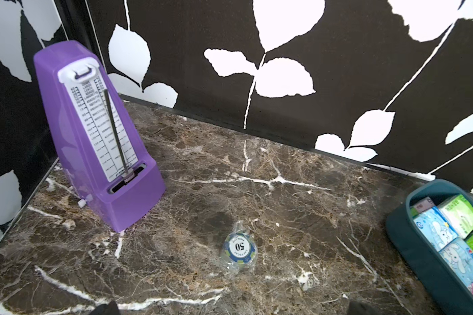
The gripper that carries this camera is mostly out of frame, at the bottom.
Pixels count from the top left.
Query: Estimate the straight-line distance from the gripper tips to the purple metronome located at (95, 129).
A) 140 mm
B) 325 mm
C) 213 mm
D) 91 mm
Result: C
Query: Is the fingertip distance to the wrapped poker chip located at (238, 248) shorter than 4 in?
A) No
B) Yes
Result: A
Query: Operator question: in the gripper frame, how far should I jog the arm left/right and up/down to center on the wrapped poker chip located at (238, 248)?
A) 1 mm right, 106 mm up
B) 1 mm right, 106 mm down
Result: B
